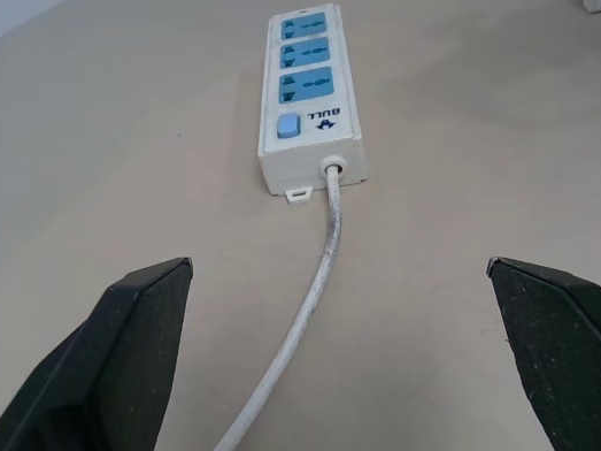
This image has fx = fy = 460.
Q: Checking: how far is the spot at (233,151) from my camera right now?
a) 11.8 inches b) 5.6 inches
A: a)
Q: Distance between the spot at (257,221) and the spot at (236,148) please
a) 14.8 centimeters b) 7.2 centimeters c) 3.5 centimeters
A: b)
